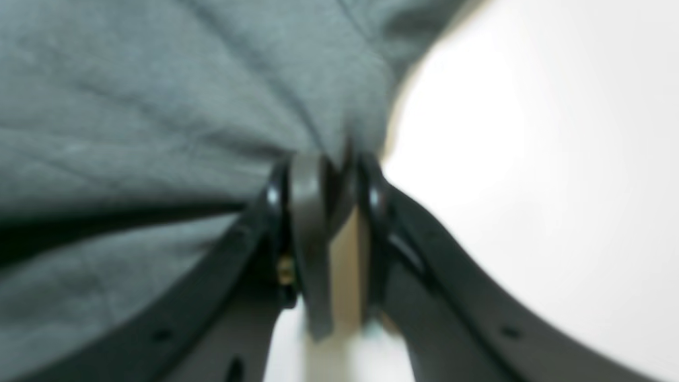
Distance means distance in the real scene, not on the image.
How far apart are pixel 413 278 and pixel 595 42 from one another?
4.16 inches

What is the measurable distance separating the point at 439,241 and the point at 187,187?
8.3 cm

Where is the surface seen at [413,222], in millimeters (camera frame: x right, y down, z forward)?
(17, 7, 85)

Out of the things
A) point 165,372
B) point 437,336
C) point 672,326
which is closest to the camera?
point 165,372

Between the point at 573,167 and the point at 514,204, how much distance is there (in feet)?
0.07

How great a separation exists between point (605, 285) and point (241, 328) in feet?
0.35

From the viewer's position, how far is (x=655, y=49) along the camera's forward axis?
0.12 m

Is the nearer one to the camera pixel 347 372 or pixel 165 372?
pixel 165 372

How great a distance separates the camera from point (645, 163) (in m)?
0.11

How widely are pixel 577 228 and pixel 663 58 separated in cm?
6.3

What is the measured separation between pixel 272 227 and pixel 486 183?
70 millimetres

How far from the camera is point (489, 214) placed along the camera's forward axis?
0.12 m

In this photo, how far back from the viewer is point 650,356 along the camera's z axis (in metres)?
0.10

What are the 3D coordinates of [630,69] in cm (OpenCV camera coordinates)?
(9.4, -3.9, 12.0)

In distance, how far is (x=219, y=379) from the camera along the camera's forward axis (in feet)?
0.20

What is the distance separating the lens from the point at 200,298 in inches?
2.53

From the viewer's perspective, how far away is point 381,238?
89 mm

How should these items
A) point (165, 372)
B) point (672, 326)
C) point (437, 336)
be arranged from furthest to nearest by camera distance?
point (672, 326) > point (437, 336) > point (165, 372)

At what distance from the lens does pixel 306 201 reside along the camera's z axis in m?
0.09

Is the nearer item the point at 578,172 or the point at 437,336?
the point at 437,336

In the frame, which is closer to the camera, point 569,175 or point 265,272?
point 265,272

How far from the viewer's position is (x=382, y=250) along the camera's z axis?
0.294 ft

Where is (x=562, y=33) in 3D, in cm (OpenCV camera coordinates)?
(7.4, -5.2, 12.4)
